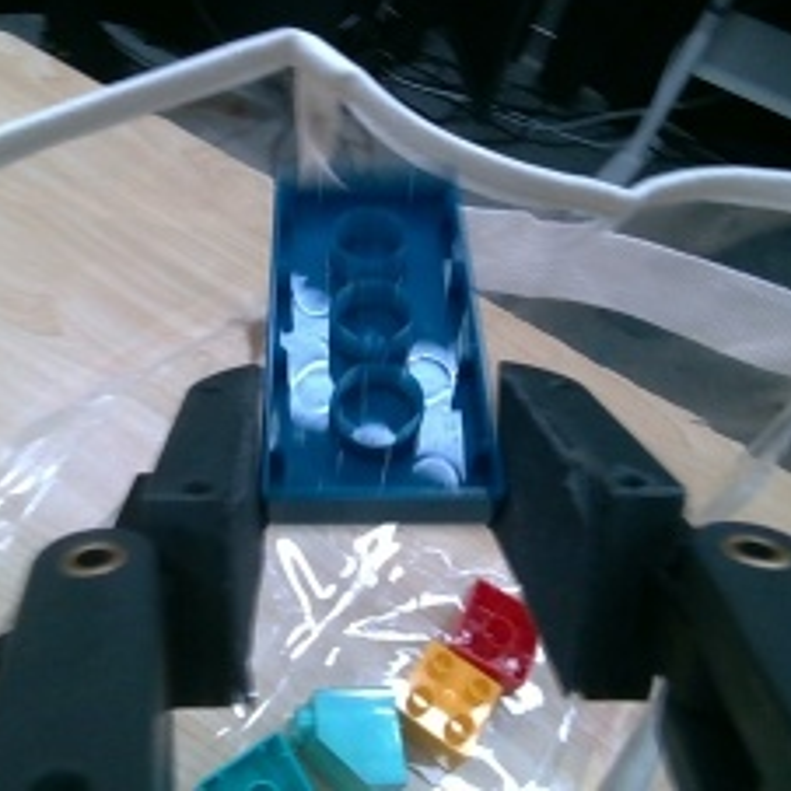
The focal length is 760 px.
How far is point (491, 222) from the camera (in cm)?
22.4
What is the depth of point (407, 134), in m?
0.170
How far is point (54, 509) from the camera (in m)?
0.315
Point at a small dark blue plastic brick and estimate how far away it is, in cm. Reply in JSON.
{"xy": [383, 449], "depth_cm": 9.3}
